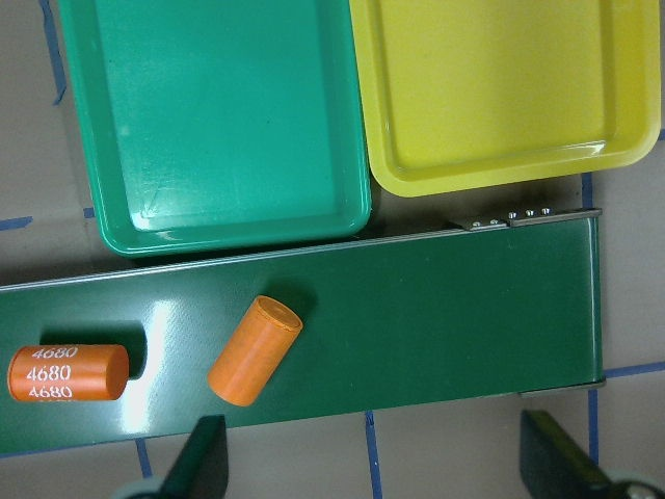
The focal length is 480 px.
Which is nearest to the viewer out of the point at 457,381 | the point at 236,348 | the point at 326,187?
the point at 236,348

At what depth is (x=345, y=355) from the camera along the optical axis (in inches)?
16.76

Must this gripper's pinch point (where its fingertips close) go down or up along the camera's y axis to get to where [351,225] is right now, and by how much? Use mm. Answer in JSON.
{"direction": "up", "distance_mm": 80}

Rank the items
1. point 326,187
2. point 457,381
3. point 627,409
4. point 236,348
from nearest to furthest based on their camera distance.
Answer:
point 236,348 → point 457,381 → point 326,187 → point 627,409

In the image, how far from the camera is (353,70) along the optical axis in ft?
1.38

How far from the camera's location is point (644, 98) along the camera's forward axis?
42.5 centimetres

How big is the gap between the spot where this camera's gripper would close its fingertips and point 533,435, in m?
0.05

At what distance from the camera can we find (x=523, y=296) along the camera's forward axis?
417 mm

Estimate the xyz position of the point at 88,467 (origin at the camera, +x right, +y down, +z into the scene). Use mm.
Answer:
(-265, 235, 519)

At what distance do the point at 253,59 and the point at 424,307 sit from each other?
271mm

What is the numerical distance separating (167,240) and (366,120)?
21.5 cm

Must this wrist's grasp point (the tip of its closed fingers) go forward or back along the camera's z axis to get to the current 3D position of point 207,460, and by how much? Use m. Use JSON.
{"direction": "back", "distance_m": 0.037}

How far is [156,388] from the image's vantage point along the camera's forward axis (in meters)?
0.43

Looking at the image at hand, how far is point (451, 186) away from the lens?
437mm

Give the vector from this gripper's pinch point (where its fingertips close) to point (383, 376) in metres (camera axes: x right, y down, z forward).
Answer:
(0.032, 0.055, 0.269)

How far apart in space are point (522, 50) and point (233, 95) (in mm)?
269

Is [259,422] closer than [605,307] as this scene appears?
Yes

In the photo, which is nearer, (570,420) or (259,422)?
(259,422)

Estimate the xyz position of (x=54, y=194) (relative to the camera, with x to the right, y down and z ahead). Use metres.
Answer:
(-0.270, -0.053, 0.464)

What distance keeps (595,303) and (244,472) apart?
392 mm

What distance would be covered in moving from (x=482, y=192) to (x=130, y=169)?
0.34 meters

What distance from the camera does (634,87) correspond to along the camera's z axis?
0.43 m

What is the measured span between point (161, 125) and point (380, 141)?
0.20m

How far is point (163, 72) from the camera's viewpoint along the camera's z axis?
1.448 ft

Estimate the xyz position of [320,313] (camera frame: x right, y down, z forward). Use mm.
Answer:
(-12, 55, 418)

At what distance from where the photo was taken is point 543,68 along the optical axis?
446 millimetres

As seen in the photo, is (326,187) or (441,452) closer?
(326,187)
